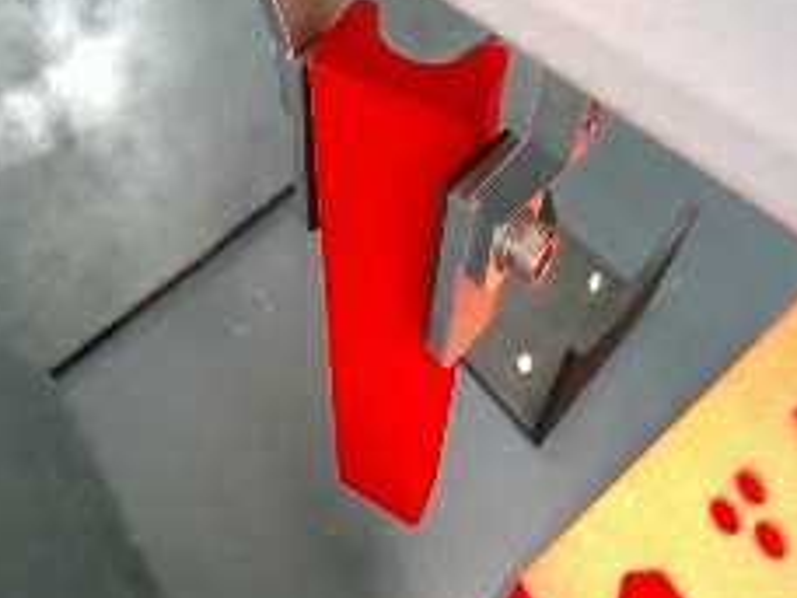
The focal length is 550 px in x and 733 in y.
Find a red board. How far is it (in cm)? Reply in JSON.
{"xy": [389, 131], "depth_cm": 12.8}
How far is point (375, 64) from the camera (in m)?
0.130
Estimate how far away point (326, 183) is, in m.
0.145
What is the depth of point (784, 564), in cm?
24.8
